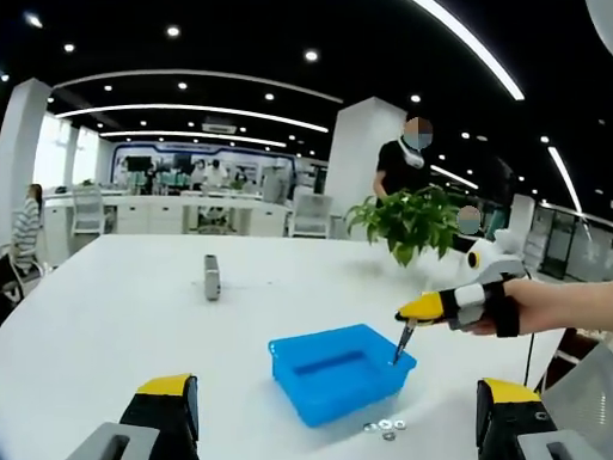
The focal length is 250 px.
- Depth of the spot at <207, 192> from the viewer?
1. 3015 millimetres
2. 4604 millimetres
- 2
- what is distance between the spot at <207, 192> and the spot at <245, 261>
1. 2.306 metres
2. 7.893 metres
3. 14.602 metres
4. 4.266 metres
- 4
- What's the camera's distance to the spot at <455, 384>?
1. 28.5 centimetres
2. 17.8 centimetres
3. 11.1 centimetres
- 1
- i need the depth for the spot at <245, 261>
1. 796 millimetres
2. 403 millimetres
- 1
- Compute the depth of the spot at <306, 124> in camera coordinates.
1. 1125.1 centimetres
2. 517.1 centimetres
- 2
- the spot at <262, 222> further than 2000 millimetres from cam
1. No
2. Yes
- 2
